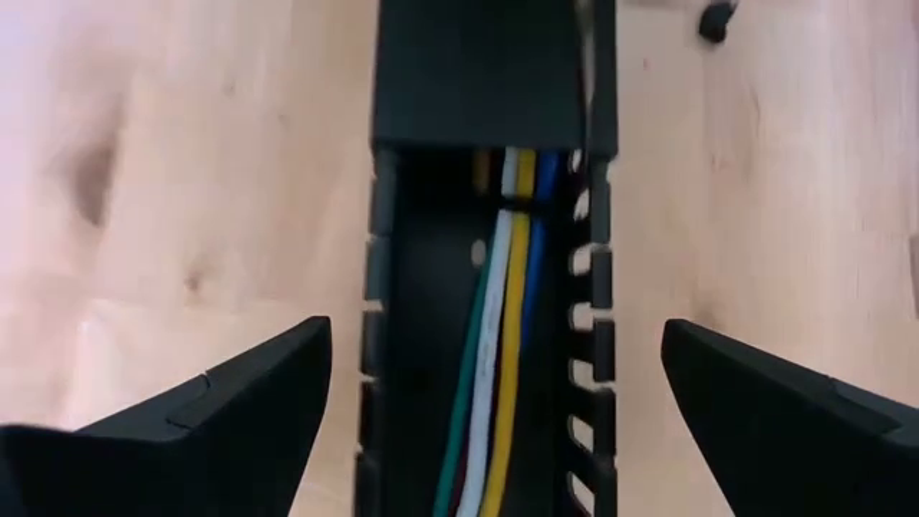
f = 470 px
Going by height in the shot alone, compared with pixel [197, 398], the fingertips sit higher.
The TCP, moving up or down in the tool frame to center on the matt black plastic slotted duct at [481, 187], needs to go 30 millimetres up.
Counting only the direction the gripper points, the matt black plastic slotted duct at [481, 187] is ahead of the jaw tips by 36 millimetres.
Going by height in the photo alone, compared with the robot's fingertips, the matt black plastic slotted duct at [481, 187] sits higher.
